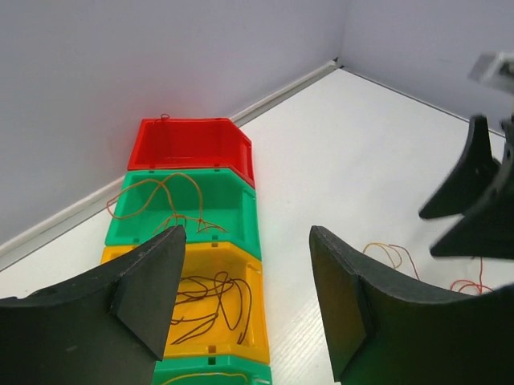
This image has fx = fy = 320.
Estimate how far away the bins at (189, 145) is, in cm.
49.9
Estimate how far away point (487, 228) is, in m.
0.26
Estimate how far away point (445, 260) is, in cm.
44.3
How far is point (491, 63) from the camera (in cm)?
24.8
